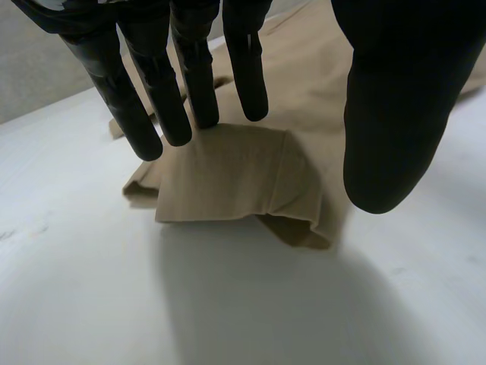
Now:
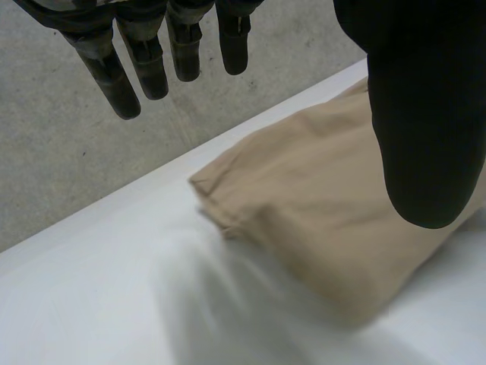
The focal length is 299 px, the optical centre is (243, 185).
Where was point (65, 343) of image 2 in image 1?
[57, 161]
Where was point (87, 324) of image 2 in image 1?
[73, 153]
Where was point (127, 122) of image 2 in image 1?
hidden
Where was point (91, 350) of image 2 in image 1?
[72, 165]
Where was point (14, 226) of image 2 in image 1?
[30, 96]
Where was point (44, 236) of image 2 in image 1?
[54, 107]
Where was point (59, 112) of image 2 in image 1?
out of view
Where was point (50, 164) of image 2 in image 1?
[58, 43]
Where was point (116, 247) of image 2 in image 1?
[103, 114]
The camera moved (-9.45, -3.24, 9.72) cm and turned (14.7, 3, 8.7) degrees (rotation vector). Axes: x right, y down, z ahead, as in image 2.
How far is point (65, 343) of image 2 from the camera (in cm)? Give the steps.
Match in image 1: (57, 161)
Lens distortion: small
Corrected for the turn = (57, 161) rotated by (-14.7, -3, -8.7) degrees = (34, 270)
Parallax in y = 270 - 343 = -73 px
Pixels from centre = 270 - 185 = 85 px
Depth = (focal length * move down - pixels from centre * move ahead) / parallax = (299 * (-3.24) - 85 * 9.72) / (-73) = (-968.76 - 826.2) / (-73) = -1794.96 / (-73) = 24.6 cm
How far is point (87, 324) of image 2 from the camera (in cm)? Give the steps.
Match in image 1: (73, 153)
Lens distortion: small
Corrected for the turn = (73, 153) rotated by (-14.7, -3, -8.7) degrees = (51, 259)
Parallax in y = 259 - 324 = -65 px
Pixels from centre = 259 - 185 = 74 px
Depth = (focal length * move down - pixels from centre * move ahead) / parallax = (299 * (-3.24) - 74 * 9.72) / (-65) = (-968.76 - 719.28) / (-65) = -1688.04 / (-65) = 26.0 cm
